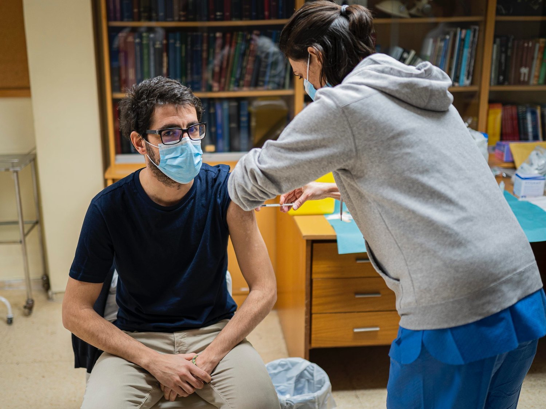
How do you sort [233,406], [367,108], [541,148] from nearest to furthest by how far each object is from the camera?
[367,108] < [233,406] < [541,148]

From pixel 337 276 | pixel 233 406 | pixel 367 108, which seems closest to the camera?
pixel 367 108

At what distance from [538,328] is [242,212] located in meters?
0.86

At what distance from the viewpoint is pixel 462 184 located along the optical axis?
1.11m

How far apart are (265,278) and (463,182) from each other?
0.75m

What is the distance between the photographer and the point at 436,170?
1.09 m

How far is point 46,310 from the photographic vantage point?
2928 millimetres

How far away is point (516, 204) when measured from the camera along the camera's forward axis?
2.37 metres

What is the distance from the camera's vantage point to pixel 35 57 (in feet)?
8.85

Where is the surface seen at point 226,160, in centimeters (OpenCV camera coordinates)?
(-25, -24, 295)

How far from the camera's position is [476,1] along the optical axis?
2.82 meters

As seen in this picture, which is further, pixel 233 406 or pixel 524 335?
pixel 233 406

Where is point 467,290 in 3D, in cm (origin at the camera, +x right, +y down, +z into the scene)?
(39, 17, 110)

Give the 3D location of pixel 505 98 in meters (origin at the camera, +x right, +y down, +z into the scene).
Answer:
(1.26, -0.58, 2.96)

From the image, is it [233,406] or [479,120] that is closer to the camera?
[233,406]

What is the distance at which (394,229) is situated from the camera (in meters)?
1.12

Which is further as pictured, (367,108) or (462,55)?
(462,55)

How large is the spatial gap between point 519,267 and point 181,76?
2.14 m

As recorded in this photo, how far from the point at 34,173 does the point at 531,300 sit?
8.36ft

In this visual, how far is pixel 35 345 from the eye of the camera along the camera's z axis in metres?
2.61

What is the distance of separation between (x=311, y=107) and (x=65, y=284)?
92.9 inches

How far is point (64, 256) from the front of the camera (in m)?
2.96

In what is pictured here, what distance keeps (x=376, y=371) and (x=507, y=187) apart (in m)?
1.09
